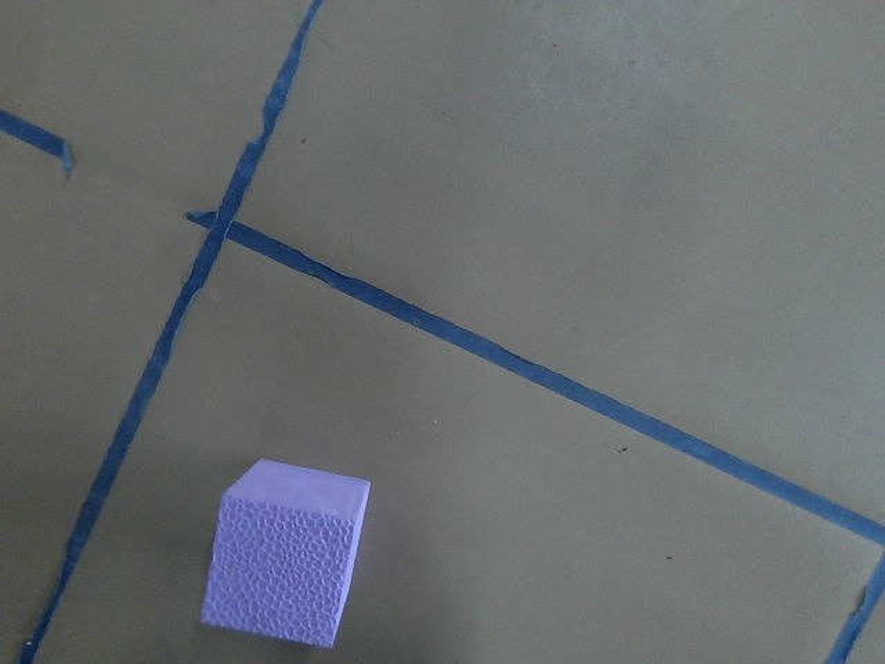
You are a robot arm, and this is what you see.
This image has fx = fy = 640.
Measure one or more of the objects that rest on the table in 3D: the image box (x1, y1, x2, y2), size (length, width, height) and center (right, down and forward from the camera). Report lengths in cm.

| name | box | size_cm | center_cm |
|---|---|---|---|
| purple foam block | [201, 461, 369, 647] | [6.3, 6.1, 6.1] | [-7.1, 10.3, 31.4] |

